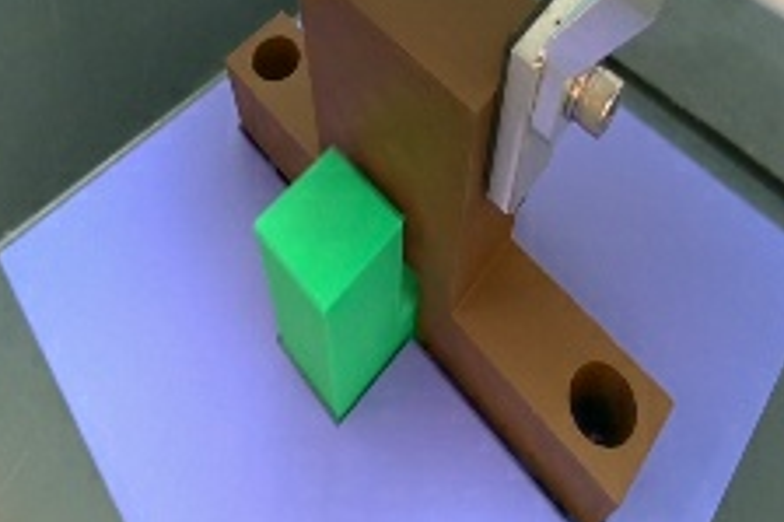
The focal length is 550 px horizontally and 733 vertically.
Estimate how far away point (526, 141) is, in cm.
11.7
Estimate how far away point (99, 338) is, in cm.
19.3
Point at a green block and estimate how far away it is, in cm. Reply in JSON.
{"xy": [344, 296], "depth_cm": 14.4}
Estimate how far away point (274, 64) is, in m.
0.227
